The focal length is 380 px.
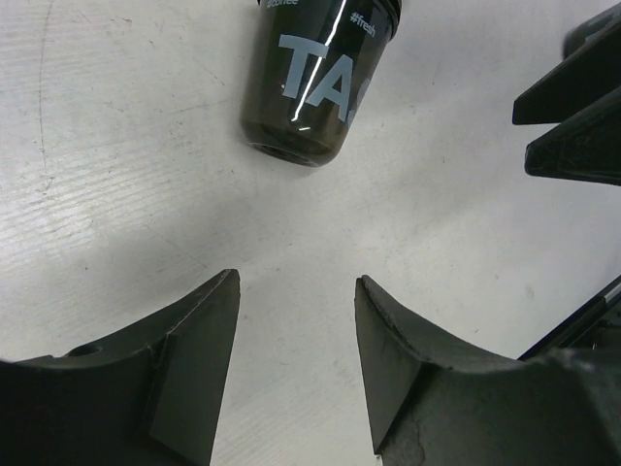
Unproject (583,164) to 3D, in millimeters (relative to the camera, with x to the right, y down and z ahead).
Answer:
(106, -28, 146)

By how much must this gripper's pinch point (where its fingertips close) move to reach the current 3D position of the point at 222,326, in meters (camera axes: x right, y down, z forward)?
(-0.023, 0.012, -0.024)

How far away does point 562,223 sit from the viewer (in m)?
0.425

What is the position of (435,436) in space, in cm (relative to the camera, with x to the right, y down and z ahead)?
(2.1, 3.3, 6.2)

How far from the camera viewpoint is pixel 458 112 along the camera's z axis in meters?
0.349

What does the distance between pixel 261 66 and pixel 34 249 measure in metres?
0.161

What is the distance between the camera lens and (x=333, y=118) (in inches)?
8.48

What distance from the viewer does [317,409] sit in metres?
0.289

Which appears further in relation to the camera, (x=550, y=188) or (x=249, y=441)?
(x=550, y=188)

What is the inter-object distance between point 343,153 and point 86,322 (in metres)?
0.207

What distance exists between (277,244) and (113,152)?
118mm

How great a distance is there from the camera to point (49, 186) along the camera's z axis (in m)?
0.210

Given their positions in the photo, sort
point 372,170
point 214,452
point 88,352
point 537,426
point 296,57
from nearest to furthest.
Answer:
point 537,426 → point 88,352 → point 296,57 → point 214,452 → point 372,170

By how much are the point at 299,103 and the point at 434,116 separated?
178 millimetres

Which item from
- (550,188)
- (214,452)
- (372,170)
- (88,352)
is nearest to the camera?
(88,352)

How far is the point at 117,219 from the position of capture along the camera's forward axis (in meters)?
0.226

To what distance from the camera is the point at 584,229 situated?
44.5cm

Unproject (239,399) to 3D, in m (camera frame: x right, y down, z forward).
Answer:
(-0.048, 0.111, 0.261)

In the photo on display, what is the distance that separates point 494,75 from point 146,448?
41.8 centimetres

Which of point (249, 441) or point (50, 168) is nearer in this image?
point (50, 168)

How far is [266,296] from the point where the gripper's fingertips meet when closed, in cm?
12.4

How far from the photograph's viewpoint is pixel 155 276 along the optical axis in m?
0.236

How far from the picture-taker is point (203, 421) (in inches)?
4.14

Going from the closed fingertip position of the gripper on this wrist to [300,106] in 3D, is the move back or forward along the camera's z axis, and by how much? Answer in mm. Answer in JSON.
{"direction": "forward", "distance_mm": 57}

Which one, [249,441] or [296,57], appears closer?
[296,57]

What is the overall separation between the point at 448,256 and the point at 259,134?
8.51 inches

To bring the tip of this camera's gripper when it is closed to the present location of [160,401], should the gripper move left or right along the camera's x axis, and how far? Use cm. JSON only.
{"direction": "left", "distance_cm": 2.4}
